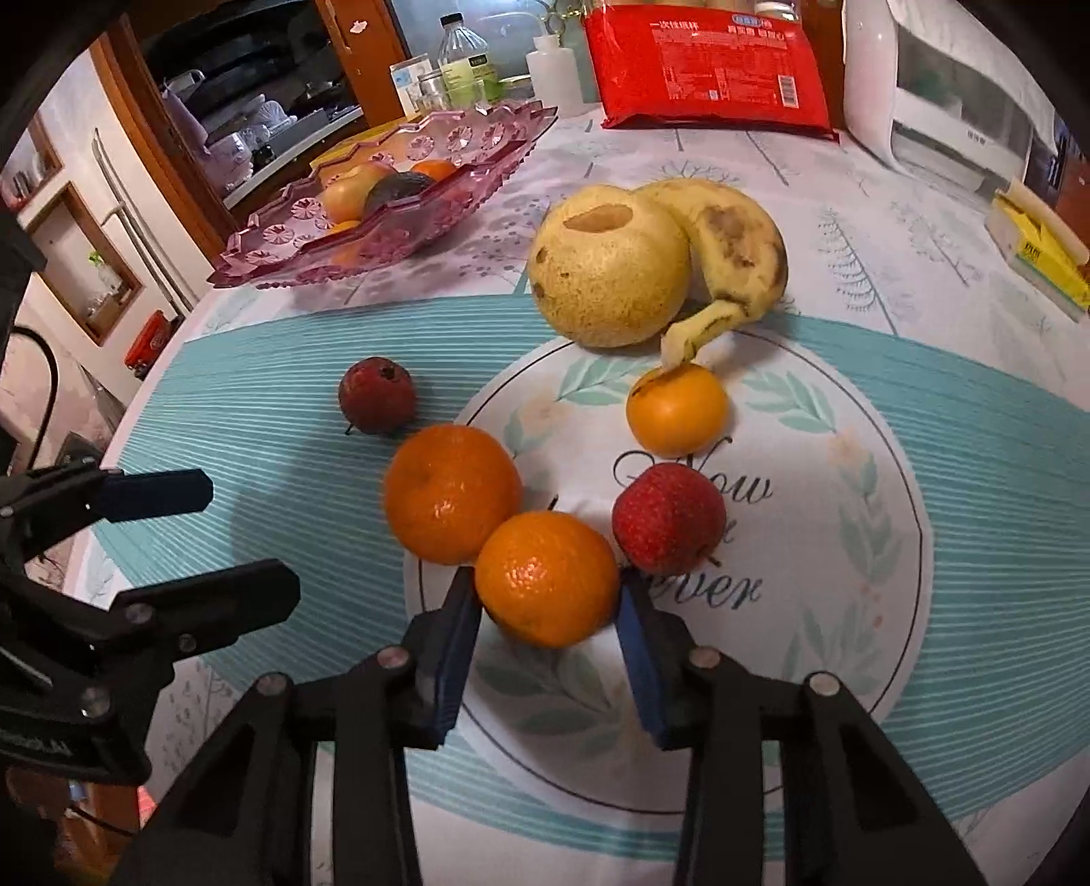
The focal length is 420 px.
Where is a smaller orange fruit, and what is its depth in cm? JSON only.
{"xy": [546, 579], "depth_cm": 9.8}
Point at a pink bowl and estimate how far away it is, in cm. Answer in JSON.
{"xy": [285, 247], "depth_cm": 26.3}
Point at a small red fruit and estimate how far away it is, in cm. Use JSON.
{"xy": [672, 515], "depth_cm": 10.7}
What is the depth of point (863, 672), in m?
0.095
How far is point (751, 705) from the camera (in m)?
0.061
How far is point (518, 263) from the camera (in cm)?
22.4
